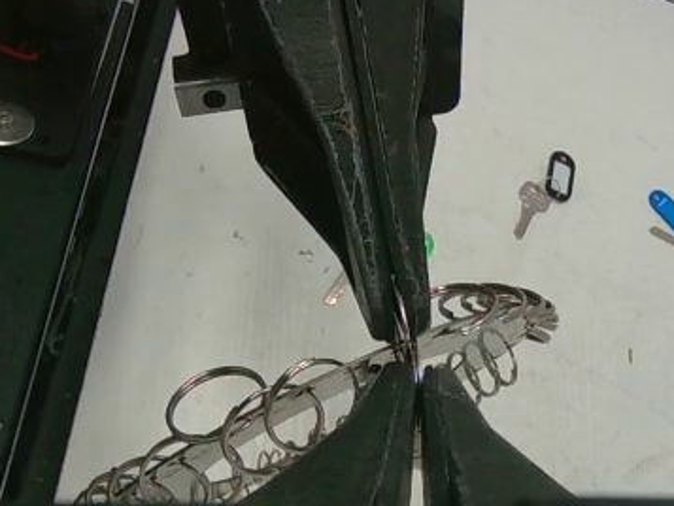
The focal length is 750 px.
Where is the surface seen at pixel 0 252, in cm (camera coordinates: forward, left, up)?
(41.9, 17.7, 0.0)

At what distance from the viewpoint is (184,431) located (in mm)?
395

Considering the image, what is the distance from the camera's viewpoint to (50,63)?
47.5cm

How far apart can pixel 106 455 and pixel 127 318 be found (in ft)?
0.248

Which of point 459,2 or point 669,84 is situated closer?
point 459,2

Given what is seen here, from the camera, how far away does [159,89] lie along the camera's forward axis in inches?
19.60

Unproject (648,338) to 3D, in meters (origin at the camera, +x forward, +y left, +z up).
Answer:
(0.512, -0.225, -0.062)

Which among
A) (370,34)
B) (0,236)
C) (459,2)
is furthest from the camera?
(0,236)

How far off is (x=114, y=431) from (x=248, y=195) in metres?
0.164

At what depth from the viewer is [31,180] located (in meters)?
0.443

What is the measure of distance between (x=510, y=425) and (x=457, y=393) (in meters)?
0.349

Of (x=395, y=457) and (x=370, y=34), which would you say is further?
(x=370, y=34)

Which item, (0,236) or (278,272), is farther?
(278,272)

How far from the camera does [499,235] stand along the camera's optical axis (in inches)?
20.39

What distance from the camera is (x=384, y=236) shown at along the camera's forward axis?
0.511 ft

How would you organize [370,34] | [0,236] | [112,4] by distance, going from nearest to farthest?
[370,34], [0,236], [112,4]

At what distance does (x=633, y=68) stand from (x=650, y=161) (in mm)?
100

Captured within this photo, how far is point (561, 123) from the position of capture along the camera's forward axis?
23.12 inches

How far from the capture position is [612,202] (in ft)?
1.850

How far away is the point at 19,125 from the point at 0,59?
0.154 feet

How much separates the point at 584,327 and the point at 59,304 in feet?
1.087

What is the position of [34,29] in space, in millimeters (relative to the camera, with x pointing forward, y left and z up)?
(462, 173, 129)

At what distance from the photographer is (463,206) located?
0.521 meters
